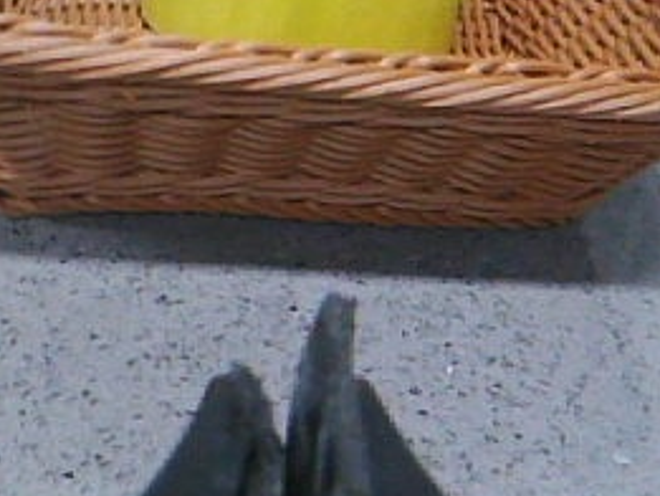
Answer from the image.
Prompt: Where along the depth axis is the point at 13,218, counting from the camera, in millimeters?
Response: Approximately 334 mm.

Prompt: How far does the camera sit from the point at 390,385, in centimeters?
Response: Approximately 29.7 cm.

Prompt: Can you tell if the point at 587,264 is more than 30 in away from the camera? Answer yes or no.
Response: No.

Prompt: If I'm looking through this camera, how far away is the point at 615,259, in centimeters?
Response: Approximately 35.4 cm.

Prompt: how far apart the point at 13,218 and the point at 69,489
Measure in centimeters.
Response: Approximately 10.1 cm.

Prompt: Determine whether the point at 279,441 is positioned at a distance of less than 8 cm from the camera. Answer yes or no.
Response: No.

